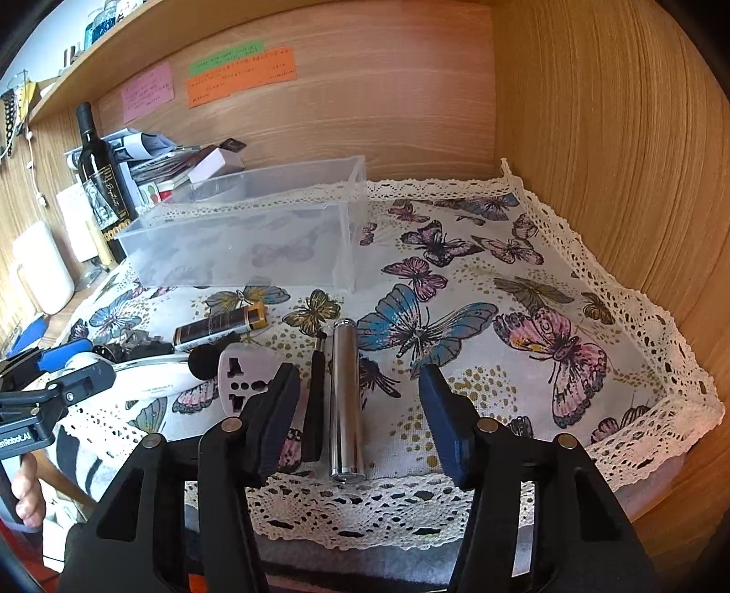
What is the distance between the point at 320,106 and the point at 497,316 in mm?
404

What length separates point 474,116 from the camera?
0.349m

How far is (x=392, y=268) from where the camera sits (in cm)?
24.0

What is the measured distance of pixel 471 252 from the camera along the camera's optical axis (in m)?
0.246

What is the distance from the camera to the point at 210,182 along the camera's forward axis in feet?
1.074

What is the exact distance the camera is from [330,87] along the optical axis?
342mm

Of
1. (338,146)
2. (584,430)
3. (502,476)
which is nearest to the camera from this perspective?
(502,476)

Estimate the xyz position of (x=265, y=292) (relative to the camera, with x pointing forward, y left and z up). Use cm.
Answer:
(23.0, 7.8, 0.9)

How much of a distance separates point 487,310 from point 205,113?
526mm

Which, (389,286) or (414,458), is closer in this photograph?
(414,458)

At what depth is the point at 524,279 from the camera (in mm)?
216

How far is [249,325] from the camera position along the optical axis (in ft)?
0.630

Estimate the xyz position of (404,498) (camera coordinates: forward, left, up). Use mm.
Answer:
(101, -20, -86)

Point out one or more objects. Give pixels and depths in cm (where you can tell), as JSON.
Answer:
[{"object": "thin black stick", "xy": [315, 402], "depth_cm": 14.7}, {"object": "clear plastic bin", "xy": [256, 232]}, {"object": "dark battery-like tube", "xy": [219, 329], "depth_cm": 18.8}, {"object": "wine bottle", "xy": [103, 182]}, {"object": "silver cylinder", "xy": [345, 402], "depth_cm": 13.1}, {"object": "white jug", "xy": [44, 269]}]

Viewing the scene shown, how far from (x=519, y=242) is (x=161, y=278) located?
0.386 metres

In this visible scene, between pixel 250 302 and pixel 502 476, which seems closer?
pixel 502 476

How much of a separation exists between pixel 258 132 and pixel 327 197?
18.6 cm

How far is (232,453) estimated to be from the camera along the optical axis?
64 mm
